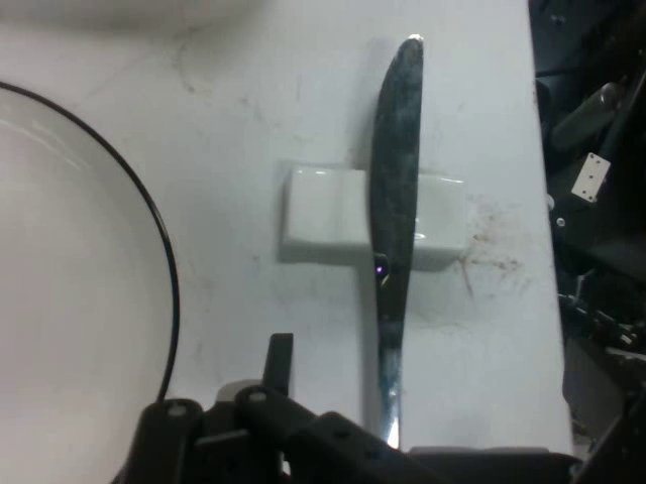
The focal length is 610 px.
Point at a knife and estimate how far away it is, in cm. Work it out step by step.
Pixel: (396, 135)
Edge pixels: (371, 239), (413, 241)
Apparent span = √((413 − 371)² + (241 − 239)²) = 42 px
Physical span ≈ 1.6 cm
Depth = focal length × physical span ÷ apparent span = 610 × 1.6 ÷ 42 = 23.2 cm
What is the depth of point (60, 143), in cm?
24.1
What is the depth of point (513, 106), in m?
0.265
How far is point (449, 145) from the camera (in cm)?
26.0
